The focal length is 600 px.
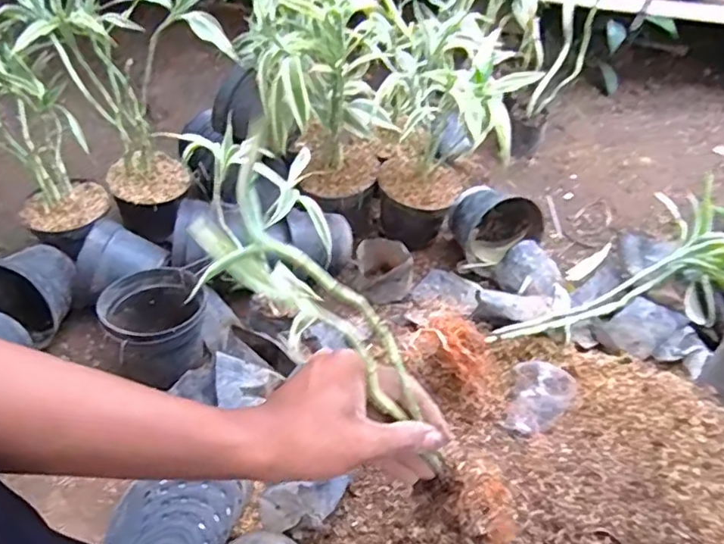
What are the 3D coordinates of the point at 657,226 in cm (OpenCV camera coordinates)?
(51.7, -7.6, 108.9)

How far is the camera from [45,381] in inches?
11.75

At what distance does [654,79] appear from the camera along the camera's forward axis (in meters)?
1.510

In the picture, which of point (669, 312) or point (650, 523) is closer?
point (650, 523)

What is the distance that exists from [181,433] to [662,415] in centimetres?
53.6

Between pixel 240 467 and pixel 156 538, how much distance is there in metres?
0.254

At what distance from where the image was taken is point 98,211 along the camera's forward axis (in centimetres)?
86.0

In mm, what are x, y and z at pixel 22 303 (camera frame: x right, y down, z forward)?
(-477, 45, 808)

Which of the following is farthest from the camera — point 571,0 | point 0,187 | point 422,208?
point 571,0

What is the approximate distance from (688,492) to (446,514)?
11.44 inches

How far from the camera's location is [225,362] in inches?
27.16

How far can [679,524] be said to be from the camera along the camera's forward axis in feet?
1.753

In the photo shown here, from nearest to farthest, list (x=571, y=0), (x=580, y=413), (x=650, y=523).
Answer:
(x=650, y=523)
(x=580, y=413)
(x=571, y=0)

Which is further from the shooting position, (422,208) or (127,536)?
(422,208)

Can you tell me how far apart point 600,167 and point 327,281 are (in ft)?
3.403

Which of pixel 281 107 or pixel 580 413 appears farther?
pixel 281 107

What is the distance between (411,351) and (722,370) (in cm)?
35.3

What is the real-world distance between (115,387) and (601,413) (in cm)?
56.2

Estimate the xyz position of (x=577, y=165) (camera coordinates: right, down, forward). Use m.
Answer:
(0.423, -0.206, 1.225)

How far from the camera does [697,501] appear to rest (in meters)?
0.561

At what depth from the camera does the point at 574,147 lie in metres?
1.272

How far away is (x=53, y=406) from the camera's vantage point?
0.299 meters

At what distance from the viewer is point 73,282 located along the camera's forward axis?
793mm
